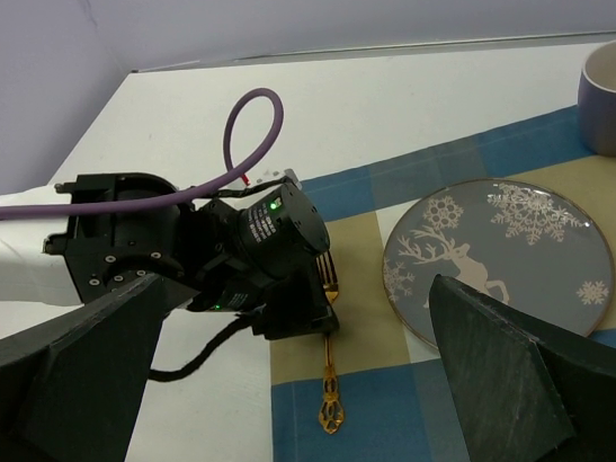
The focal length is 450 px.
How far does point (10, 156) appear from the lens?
0.801m

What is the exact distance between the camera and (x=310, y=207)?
304mm

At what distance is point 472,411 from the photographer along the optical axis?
0.114 metres

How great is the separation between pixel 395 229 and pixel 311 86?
347 mm

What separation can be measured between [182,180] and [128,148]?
183mm

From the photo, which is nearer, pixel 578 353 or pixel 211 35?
pixel 578 353

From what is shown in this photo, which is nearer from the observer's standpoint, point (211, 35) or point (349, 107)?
point (349, 107)

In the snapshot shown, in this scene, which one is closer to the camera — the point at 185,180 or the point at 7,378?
the point at 7,378

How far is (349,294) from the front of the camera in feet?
1.629

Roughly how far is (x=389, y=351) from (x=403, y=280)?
76mm

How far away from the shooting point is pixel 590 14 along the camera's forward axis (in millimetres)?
603

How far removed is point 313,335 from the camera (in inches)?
18.95

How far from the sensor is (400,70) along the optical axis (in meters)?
0.687

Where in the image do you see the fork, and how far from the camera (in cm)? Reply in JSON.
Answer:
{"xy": [329, 397], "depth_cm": 43.9}

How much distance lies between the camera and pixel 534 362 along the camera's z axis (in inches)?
3.28

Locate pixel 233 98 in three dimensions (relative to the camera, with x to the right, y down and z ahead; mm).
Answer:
(-134, -238, 787)

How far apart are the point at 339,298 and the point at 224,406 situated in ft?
0.554

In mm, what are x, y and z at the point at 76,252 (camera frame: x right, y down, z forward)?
(-129, 12, 242)

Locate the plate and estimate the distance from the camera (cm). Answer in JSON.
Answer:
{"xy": [501, 257], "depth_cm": 46.0}
